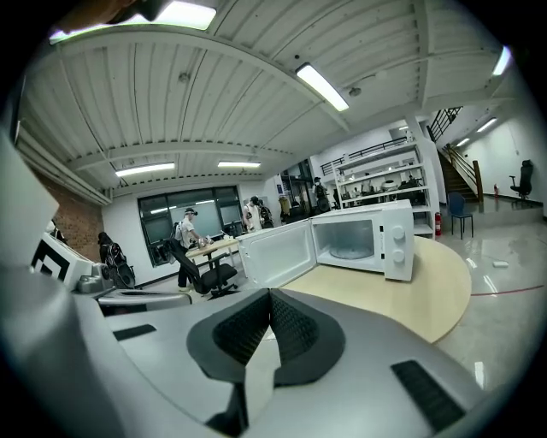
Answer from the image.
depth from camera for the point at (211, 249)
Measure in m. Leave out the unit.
2.00
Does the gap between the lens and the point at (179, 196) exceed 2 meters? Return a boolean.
true
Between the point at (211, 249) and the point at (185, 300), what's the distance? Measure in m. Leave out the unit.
2.10
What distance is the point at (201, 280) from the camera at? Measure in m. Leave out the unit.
1.44
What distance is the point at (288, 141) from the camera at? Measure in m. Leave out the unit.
3.14
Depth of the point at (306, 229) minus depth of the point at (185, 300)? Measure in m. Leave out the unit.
0.50
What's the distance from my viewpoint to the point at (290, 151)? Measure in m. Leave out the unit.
3.77
